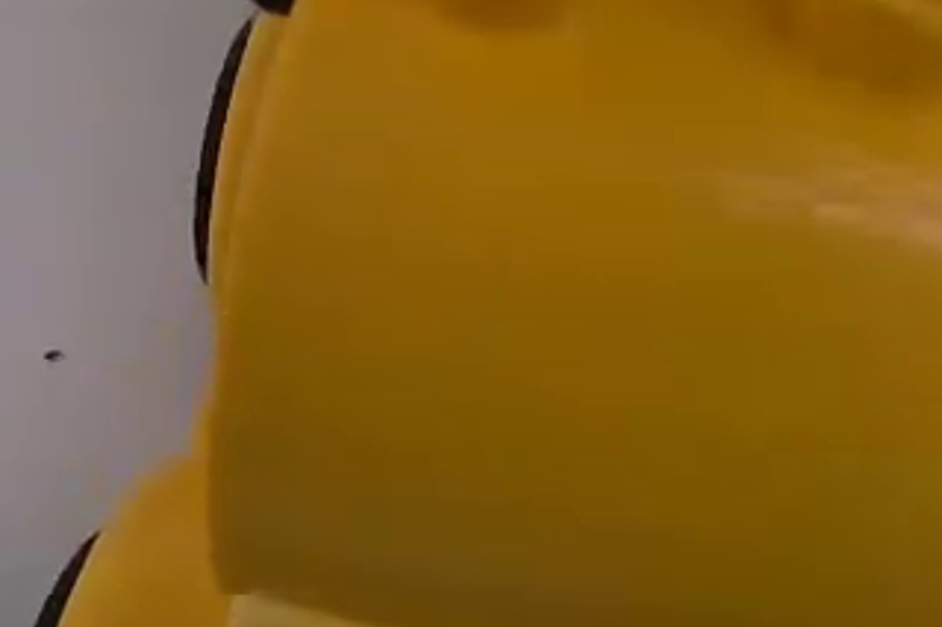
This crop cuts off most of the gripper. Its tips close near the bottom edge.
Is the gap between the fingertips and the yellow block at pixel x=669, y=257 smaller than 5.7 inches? Yes.
